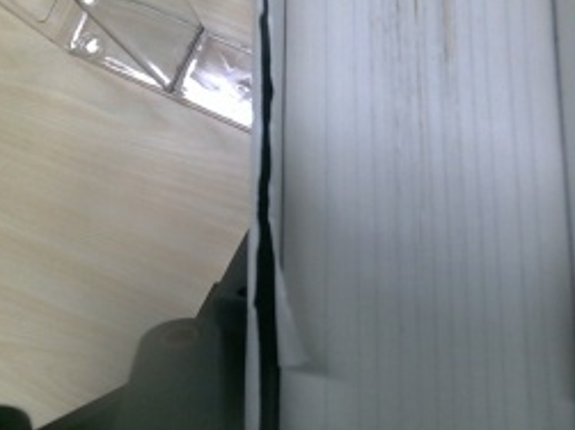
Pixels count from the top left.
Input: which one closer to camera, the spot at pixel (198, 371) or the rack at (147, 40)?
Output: spot at pixel (198, 371)
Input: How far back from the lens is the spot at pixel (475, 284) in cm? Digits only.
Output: 6.6
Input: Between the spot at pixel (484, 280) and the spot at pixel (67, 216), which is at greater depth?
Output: spot at pixel (67, 216)
